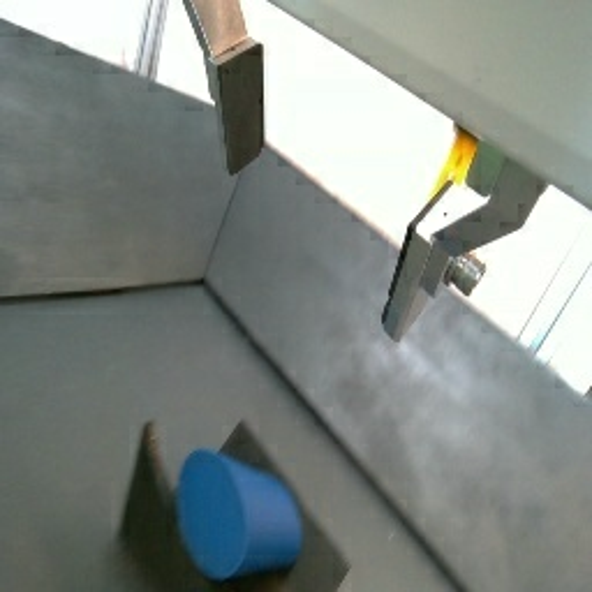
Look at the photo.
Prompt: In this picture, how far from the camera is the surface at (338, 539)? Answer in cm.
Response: 31.5 centimetres

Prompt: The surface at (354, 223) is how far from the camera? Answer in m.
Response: 0.510 metres

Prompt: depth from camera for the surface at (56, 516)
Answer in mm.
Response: 231 millimetres

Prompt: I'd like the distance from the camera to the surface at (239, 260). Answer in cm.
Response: 51.3 centimetres

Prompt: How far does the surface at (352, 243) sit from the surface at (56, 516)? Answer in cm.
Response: 39.1 centimetres

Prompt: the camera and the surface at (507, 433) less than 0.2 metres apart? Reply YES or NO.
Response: NO

